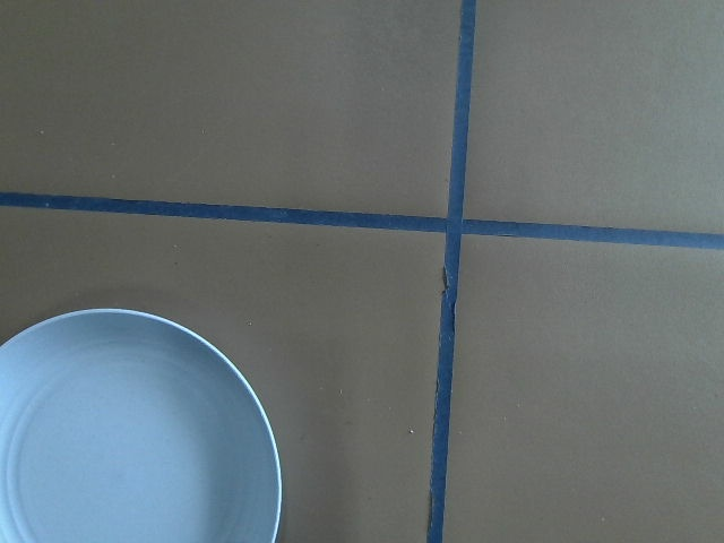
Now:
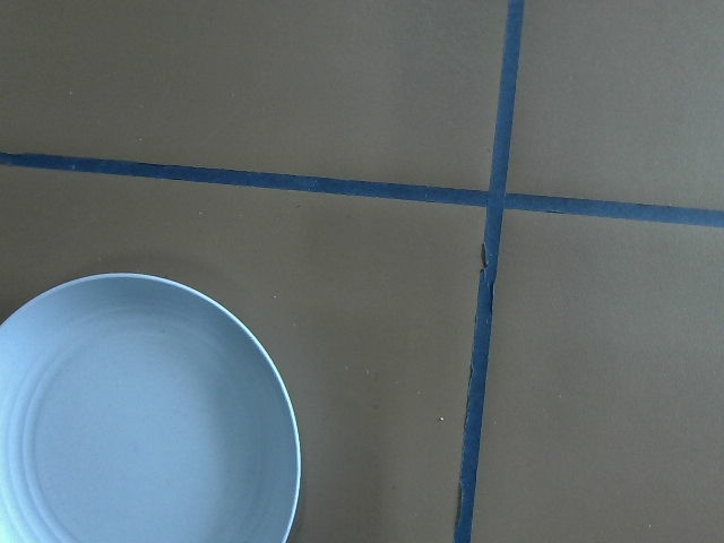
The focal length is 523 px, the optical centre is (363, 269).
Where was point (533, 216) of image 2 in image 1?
[488, 240]
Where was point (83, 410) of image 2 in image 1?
[66, 441]
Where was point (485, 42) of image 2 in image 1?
[439, 79]
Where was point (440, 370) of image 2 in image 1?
[409, 386]
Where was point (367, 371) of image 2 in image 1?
[340, 390]
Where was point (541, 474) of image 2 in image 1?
[504, 478]
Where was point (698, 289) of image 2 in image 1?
[638, 301]
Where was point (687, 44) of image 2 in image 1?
[620, 79]
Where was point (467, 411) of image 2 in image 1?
[435, 423]
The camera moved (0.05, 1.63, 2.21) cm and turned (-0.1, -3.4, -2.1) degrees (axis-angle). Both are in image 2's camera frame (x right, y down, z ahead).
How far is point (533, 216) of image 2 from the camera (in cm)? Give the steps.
In image 1: (488, 240)
Lens distortion: small
With the camera's turn undone = (488, 240) rotated by (0.1, 3.4, 2.1) degrees = (522, 244)
Shift in y = 244 - 216 = 28 px
Pixels from centre = 244 - 269 = -25 px
Depth = (focal length × move down - pixels from centre × move ahead) / shift = (523 × 1.63 - (-25) × 2.21) / 28 = (852.49 - (-55.25)) / 28 = 907.74 / 28 = 32.4 cm
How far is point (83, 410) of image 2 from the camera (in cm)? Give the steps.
In image 1: (66, 441)
Lens distortion: small
With the camera's turn undone = (66, 441) rotated by (0.1, 3.4, 2.1) degrees = (100, 425)
Shift in x = 100 - 83 = 17 px
Pixels from centre = 100 - 363 = -263 px
Depth = (focal length × move right - pixels from centre × move ahead) / shift = (523 × 0.05 - (-263) × 2.21) / 17 = (26.15 - (-581.23)) / 17 = 607.38 / 17 = 35.7 cm
